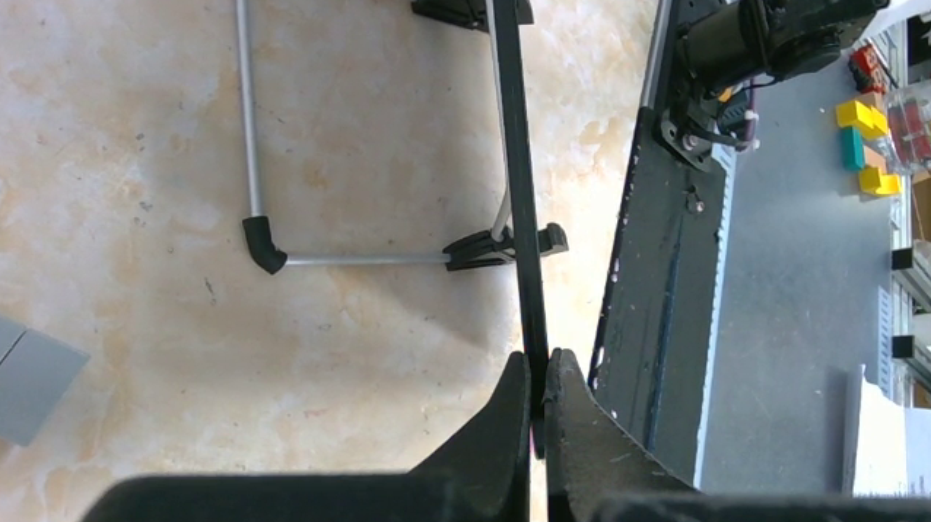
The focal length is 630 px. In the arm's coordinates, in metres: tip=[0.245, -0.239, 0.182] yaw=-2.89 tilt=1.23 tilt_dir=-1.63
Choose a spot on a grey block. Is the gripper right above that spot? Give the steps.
Grey block: at (6, 414)
Spot straight below the gripper: (288, 399)
Offset right in the picture ≈ -0.096 m
Offset up in the picture ≈ -0.011 m
Picture right, in the arm's axes = (cos(yaw), sin(yaw)) = (cos(-2.89), sin(-2.89)) = (-0.969, -0.249)
Picture up, in the arm's axes = (-sin(yaw), cos(yaw)) = (0.249, -0.969)
Move = offset right * picture right + offset up * picture up = -0.096 * (-0.969, -0.249) + (-0.011) * (0.249, -0.969) = (0.090, 0.035) m
New position = tip + move = (0.245, -0.239) + (0.090, 0.035) = (0.335, -0.204) m
Distance to move = sqrt(0.090^2 + 0.035^2) = 0.097 m
Lined up (within 0.02 m)? 0.097 >= 0.02, so no
